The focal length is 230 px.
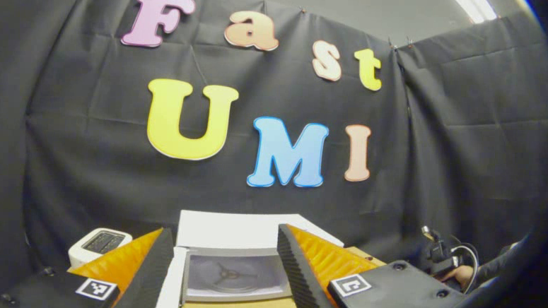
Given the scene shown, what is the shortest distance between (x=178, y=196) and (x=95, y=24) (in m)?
0.939

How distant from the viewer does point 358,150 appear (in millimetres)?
1102

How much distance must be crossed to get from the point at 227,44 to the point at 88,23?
677 millimetres

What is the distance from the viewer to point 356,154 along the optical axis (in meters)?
1.095

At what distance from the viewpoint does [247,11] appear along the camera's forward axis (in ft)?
3.081

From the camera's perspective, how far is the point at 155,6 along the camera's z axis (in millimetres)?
739

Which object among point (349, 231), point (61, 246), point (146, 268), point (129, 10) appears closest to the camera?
point (146, 268)

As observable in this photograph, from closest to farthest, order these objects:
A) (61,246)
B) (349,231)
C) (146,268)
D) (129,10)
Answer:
(146,268) < (61,246) < (129,10) < (349,231)

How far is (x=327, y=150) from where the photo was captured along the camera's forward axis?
3.412ft

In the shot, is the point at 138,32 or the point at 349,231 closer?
the point at 138,32

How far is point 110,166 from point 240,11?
3.358 feet

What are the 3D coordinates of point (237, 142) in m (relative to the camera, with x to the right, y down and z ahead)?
(-0.140, -0.051, 0.870)

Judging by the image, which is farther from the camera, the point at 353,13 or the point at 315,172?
the point at 353,13

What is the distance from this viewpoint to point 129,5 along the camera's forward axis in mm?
678

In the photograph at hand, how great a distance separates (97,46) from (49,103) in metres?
0.344

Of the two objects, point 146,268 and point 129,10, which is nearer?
point 146,268

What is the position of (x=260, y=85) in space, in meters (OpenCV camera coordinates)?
(-0.051, -0.331, 0.932)

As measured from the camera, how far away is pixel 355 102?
1.135 metres

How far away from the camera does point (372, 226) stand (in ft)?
3.519

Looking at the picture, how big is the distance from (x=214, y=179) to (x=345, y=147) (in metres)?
0.646

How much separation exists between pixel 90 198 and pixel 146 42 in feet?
2.475

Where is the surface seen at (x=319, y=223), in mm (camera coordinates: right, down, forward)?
(226, 367, 1001)

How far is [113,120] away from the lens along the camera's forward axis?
65.1cm
